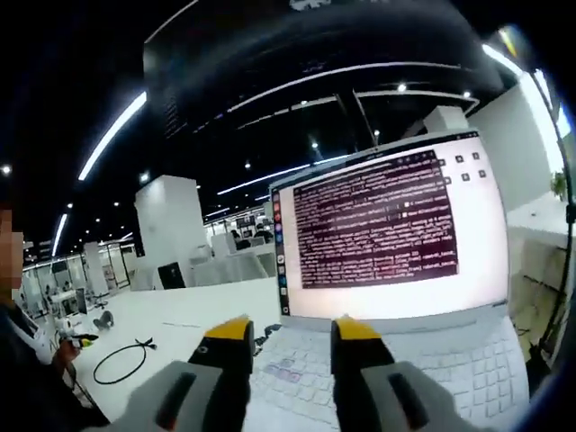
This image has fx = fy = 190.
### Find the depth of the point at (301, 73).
It's about 69.9in away.

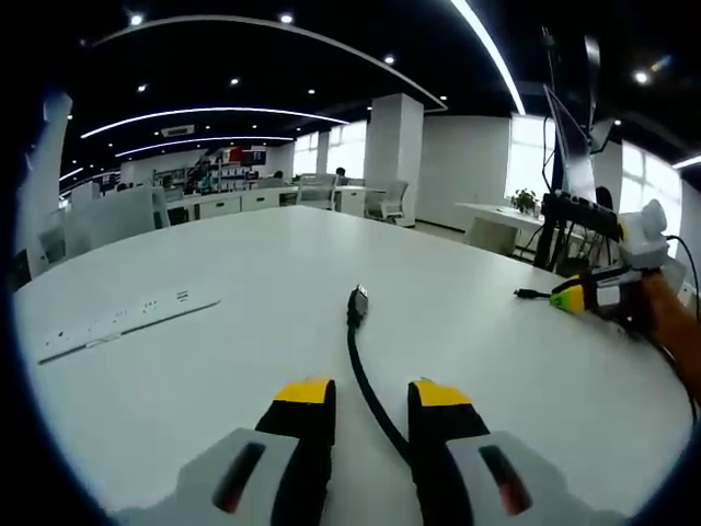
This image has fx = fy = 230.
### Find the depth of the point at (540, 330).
It's about 6.9in away.

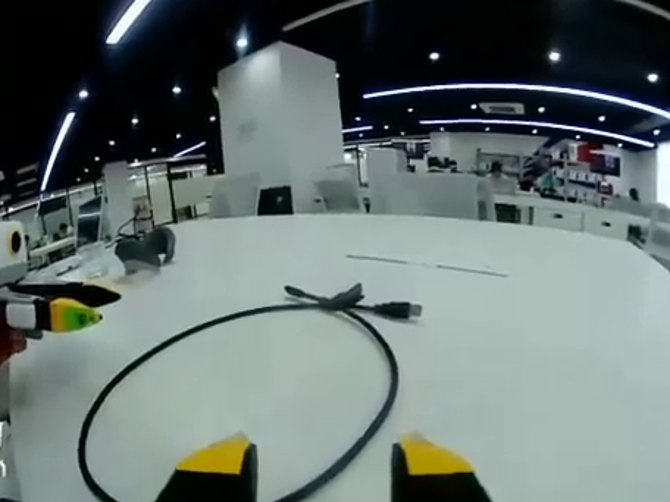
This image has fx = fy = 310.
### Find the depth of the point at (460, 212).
It's about 44.4in away.

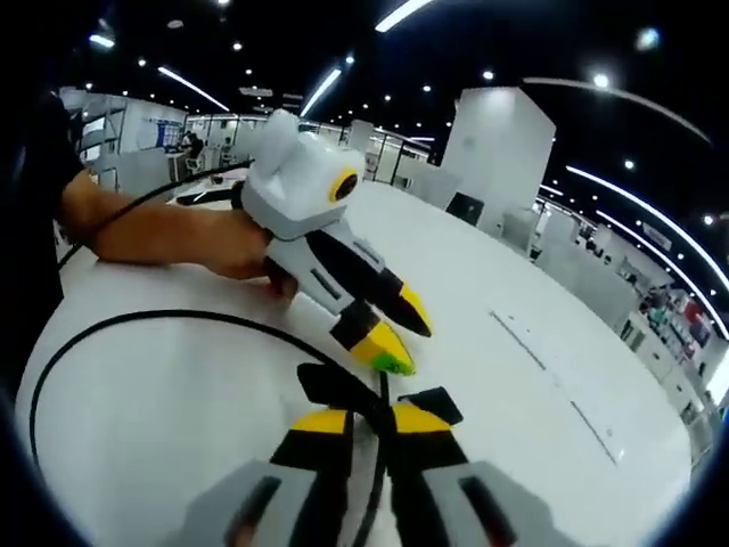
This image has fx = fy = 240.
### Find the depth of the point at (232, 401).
It's about 4.8in away.

